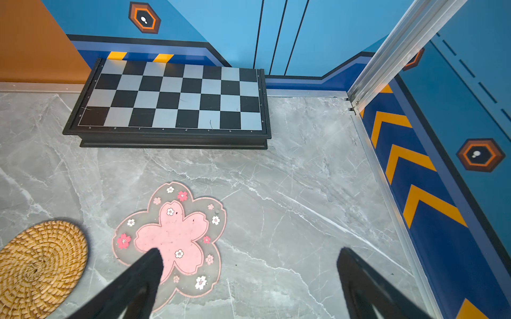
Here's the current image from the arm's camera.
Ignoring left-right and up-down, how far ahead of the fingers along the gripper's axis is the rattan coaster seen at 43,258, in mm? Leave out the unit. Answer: 87
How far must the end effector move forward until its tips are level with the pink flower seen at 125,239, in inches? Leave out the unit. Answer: 4.3
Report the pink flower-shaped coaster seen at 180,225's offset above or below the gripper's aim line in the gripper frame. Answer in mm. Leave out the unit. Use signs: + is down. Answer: 117
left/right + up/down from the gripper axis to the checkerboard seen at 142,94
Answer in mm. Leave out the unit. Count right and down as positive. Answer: [-180, -34]
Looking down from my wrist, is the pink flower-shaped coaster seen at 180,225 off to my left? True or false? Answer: True
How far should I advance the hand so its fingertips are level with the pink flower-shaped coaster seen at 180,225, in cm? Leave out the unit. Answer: 13.0
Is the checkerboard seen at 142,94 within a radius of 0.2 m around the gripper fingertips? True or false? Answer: False
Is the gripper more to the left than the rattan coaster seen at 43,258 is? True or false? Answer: False
